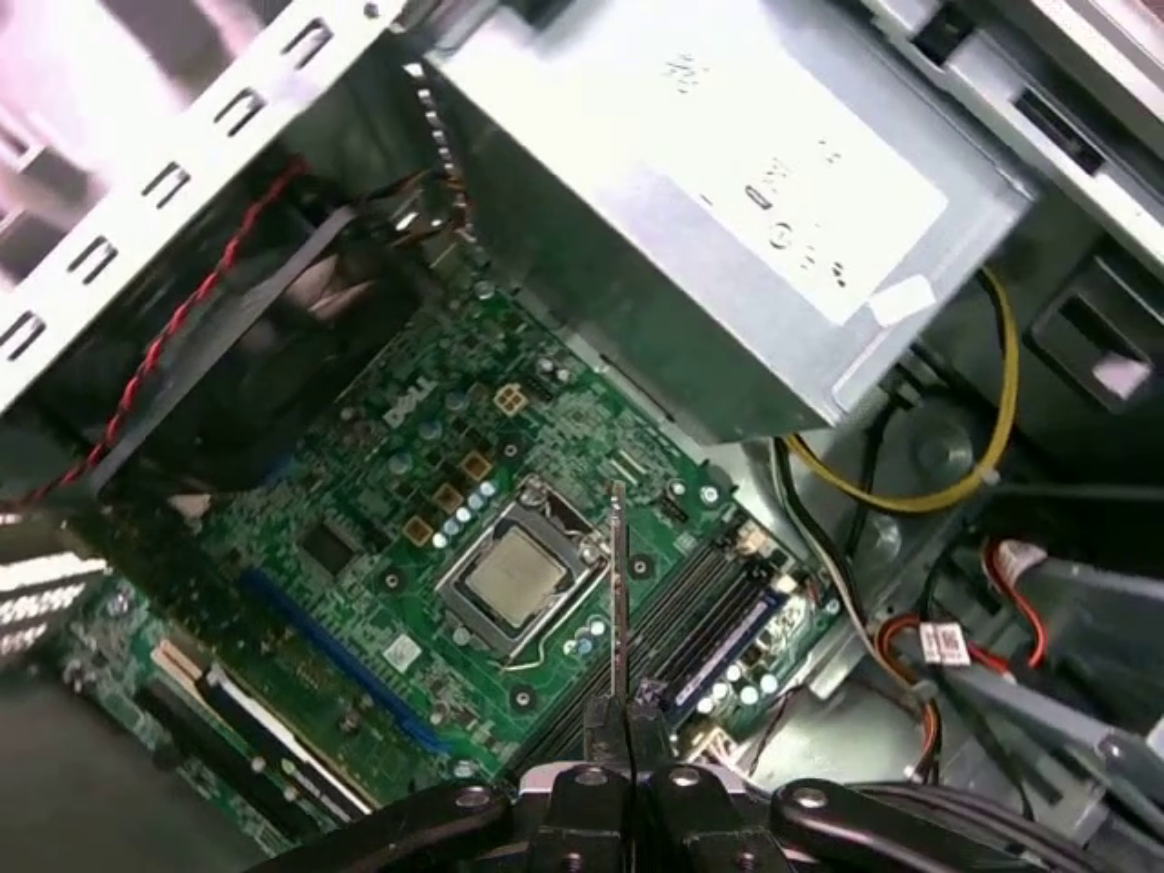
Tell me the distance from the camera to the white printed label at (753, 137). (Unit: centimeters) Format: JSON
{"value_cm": 17.5}
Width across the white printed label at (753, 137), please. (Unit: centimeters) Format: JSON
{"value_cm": 4.3}
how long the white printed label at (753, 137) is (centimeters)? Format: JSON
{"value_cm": 7.6}
